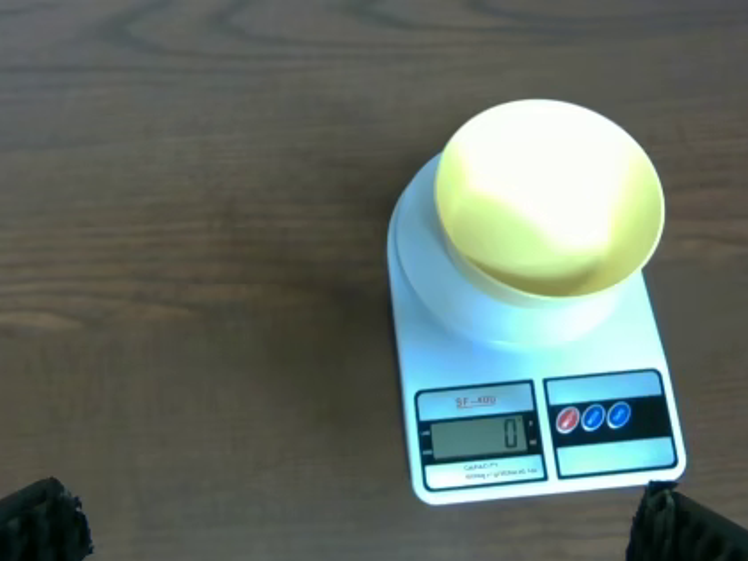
Lining my fingers up with the scale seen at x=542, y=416 takes a sideways move of 100 millimeters to the right.
Lining my fingers up with the bright yellow scoop takes a sideways move of 107 millimeters to the right.
Lining my fingers up with the display takes a sideways move of 71 millimeters to the right.
The forward offset of the display from the gripper's fingertips along the tool axis is 188 millimeters.
